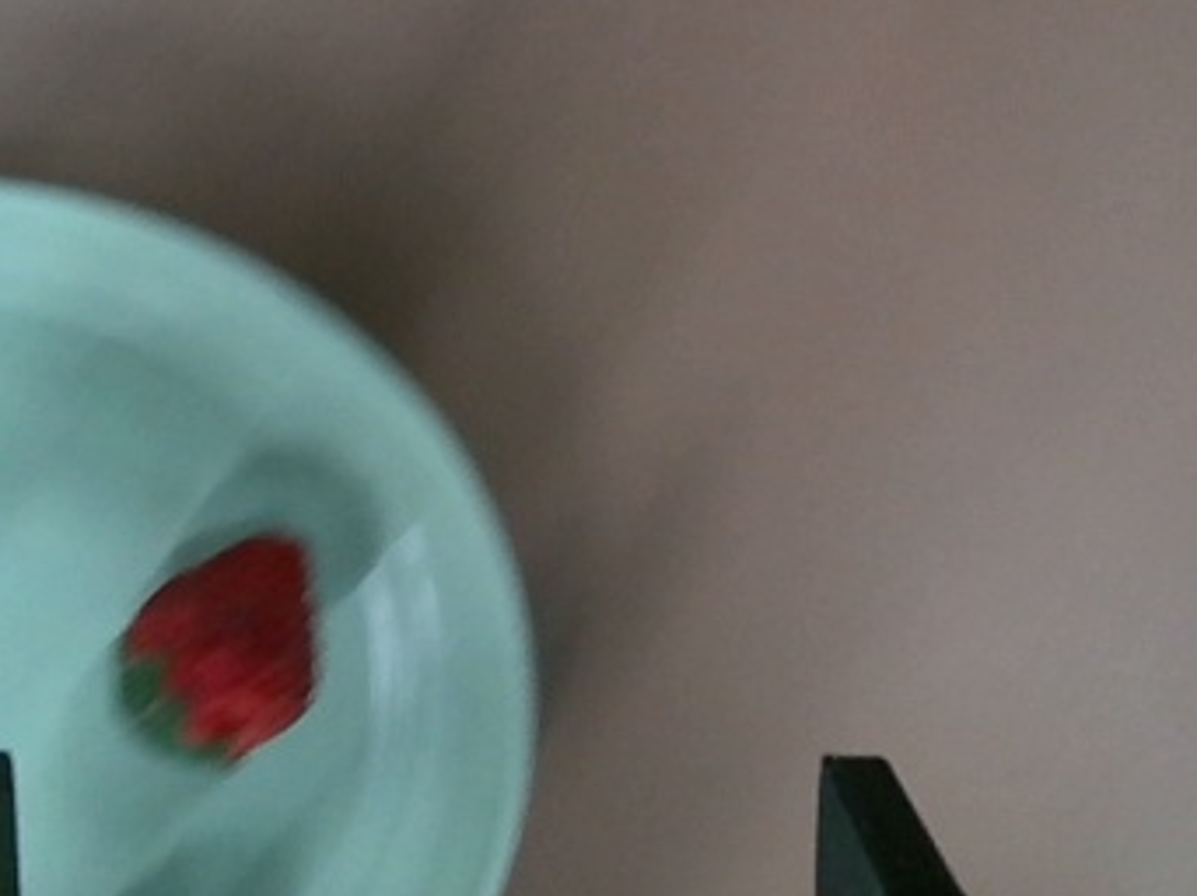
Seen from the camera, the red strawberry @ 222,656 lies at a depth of 0.215 m.
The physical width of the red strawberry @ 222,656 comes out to 0.032 m.
